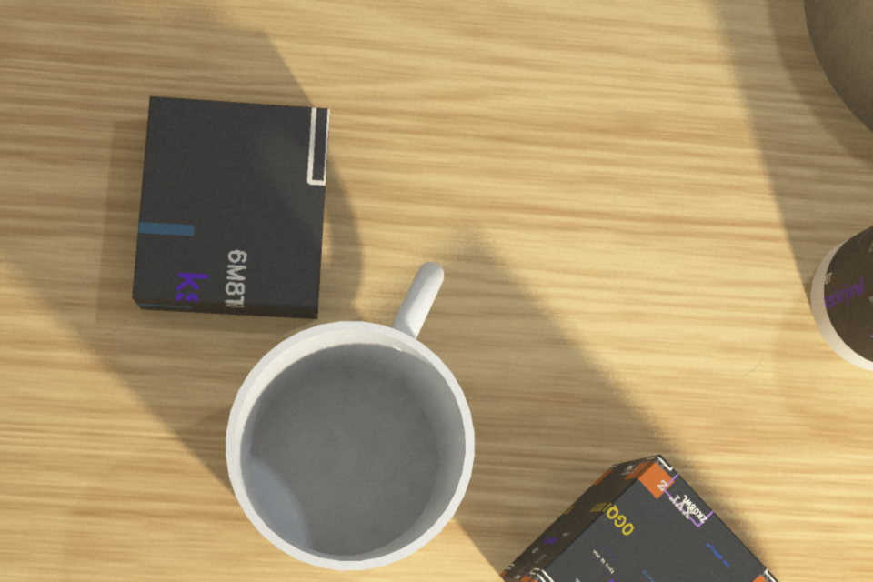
distance the mug at <353, 439> and the box at <232, 208>
Answer in cm.
10.7
What's the depth to the mug at <353, 439>? Answer in cm.
52.9
What's the camera's distance to the box at <232, 208>? Answer in cm.
51.6
